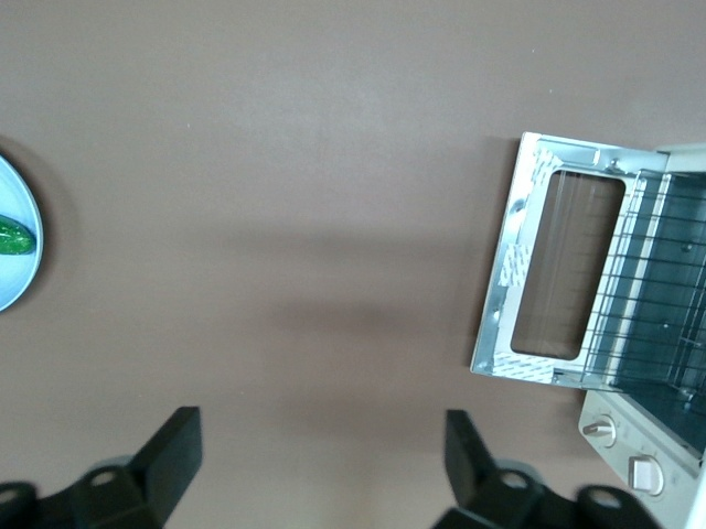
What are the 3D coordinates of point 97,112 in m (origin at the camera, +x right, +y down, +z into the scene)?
(-0.295, -0.173, 0.477)

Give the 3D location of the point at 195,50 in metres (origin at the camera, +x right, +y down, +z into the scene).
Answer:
(-0.180, -0.239, 0.467)

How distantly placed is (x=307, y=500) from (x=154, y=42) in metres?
0.612

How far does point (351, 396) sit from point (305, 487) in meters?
0.154

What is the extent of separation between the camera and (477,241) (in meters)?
0.524

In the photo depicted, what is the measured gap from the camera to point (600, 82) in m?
0.489

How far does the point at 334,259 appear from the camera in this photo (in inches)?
20.55

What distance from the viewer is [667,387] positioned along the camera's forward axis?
0.525 meters

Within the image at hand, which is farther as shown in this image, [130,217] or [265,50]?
[130,217]

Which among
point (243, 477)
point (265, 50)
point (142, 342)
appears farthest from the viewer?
point (243, 477)

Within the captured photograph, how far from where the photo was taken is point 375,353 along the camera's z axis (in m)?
0.550

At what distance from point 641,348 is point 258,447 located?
19.88 inches

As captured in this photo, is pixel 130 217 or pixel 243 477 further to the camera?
pixel 243 477

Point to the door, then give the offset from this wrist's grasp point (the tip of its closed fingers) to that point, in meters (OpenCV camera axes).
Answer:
(557,276), offset (0.263, -0.040, 0.382)

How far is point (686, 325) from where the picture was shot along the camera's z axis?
1.666 feet

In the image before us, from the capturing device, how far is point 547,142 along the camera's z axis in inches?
18.31

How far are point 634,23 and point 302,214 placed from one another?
0.437m

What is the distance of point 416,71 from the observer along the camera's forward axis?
48.0 centimetres

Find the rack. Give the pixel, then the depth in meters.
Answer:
[656,287], 0.496 meters
